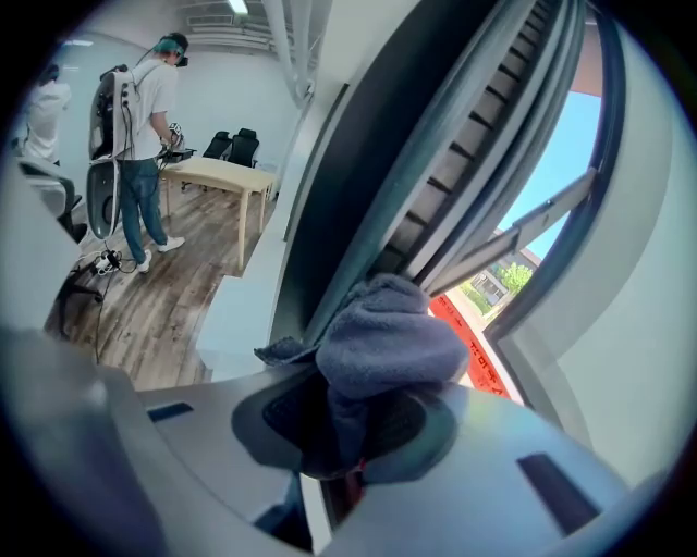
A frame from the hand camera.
Q1. How far off is the grey cloth at (x=387, y=338) from whoever took this picture (mm)?
A1. 83

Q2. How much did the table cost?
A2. Can't tell from the photo.

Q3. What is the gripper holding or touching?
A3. A bunched grey-blue cloth.

Q4. Which is more close to camera, point (x=312, y=374) or point (x=210, y=343)?
A4. point (x=312, y=374)

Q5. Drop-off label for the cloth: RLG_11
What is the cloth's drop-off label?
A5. The cloth's drop-off label is RLG_11.

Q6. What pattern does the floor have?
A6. The floor has a wood-grain plank pattern.

